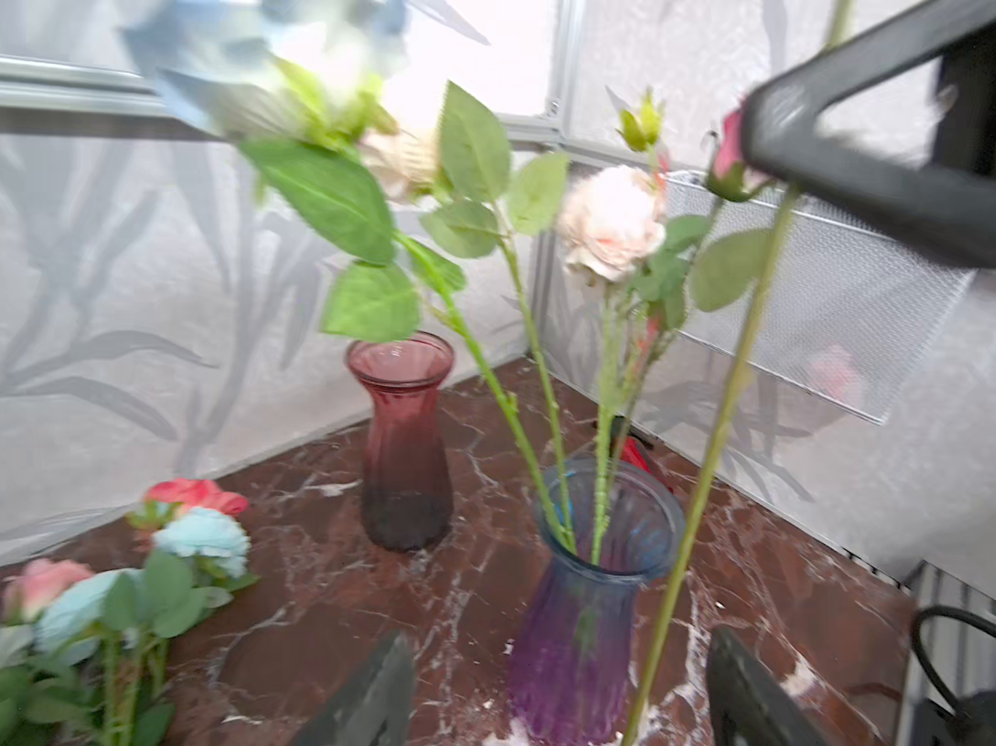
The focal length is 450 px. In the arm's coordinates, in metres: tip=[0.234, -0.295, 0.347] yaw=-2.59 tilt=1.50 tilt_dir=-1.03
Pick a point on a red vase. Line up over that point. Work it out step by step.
Red vase: at (406, 443)
Where the gripper would land: below the picture
Offset right in the picture ≈ -0.122 m
Offset up in the picture ≈ 0.310 m
Picture right, in the arm's axes = (cos(yaw), sin(yaw)) = (cos(-2.59), sin(-2.59)) = (-0.852, -0.524)
Picture up, in the arm's axes = (-sin(yaw), cos(yaw)) = (0.524, -0.852)
Move = offset right × picture right + offset up × picture up = -0.122 × (-0.852, -0.524) + 0.310 × (0.524, -0.852) = (0.266, -0.200) m
Target = tip + move = (0.234, -0.295) + (0.266, -0.200) = (0.500, -0.495) m
Length of the move = √(0.266² + (-0.200)²) = 0.333 m
Already lined up (within 0.02 m)? 0.333 ≥ 0.02, so no
